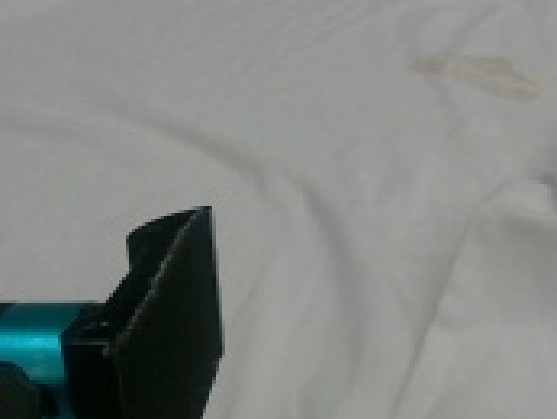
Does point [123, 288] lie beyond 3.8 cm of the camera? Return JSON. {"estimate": true}
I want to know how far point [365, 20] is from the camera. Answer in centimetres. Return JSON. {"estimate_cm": 45.1}
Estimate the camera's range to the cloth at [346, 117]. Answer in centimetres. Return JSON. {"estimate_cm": 35.2}
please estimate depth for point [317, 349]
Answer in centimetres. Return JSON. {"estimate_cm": 22.6}
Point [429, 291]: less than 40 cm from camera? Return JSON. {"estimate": true}
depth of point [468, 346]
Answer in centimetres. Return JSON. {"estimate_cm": 21.4}
